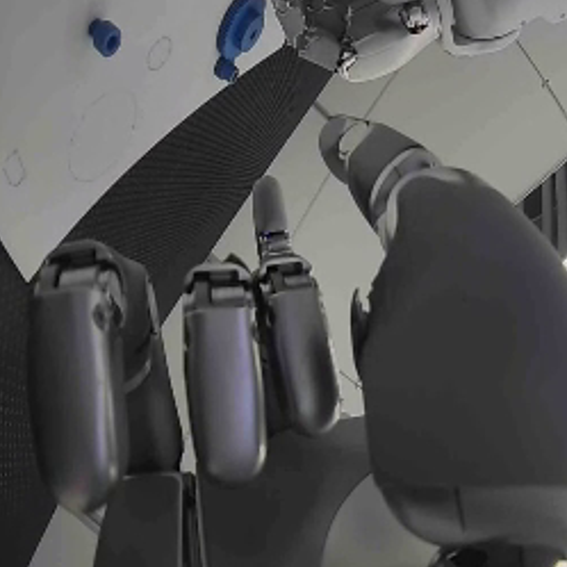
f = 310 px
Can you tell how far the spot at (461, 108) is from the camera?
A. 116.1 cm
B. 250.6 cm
A. 116.1 cm
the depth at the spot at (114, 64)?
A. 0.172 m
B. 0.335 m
A. 0.172 m
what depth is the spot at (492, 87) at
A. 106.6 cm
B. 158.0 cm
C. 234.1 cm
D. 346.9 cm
A. 106.6 cm
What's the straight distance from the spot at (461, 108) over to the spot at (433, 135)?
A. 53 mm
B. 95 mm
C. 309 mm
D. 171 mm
D. 171 mm
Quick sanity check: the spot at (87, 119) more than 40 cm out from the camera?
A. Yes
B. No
B. No
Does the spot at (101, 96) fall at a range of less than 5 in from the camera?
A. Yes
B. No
B. No
